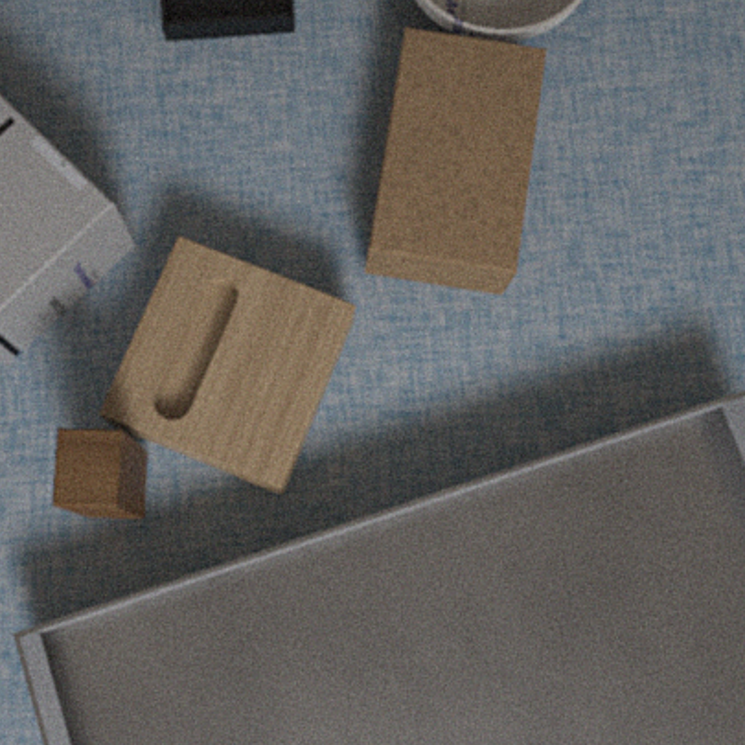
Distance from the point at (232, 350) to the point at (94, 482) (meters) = 0.08
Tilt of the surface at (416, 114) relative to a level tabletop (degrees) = 0
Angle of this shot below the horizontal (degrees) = 77
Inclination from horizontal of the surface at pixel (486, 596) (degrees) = 0
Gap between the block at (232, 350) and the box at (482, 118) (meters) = 0.02
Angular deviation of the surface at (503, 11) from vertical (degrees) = 90
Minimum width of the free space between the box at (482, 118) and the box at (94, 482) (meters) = 0.12
